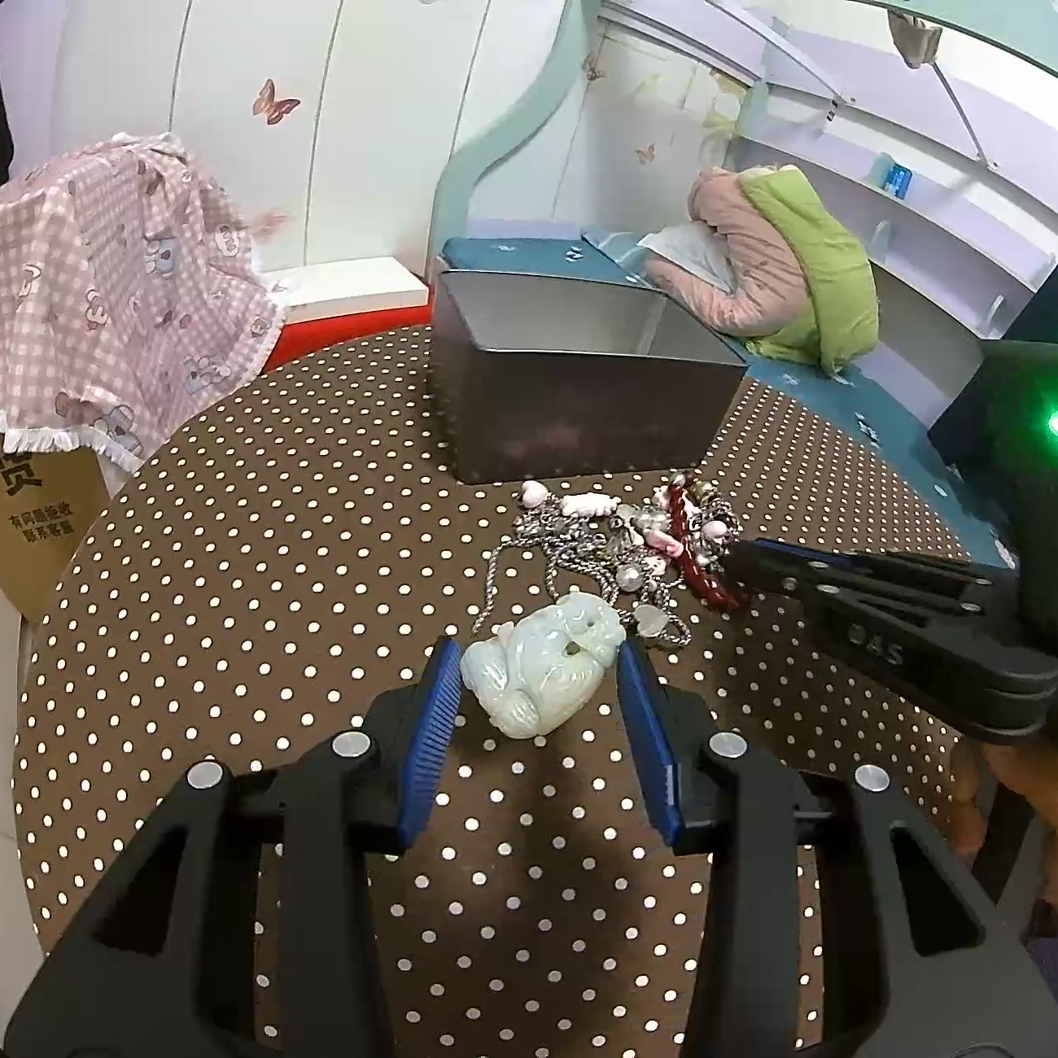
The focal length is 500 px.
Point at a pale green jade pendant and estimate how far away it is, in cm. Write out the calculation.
Pixel: (542, 671)
Opposite edges: (482, 707), (617, 617)
Size in the image = √((617 - 482)² + (707 - 617)²) = 162 px
Actual size ≈ 4.1 cm
Depth = focal length · actual size / size in the image = 500 · 4.1 / 162 = 12.7 cm
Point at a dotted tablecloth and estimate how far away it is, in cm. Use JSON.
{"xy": [253, 570], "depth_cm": 16.9}
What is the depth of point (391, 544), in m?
0.192
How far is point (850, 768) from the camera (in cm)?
15.7
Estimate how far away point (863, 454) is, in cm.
34.6
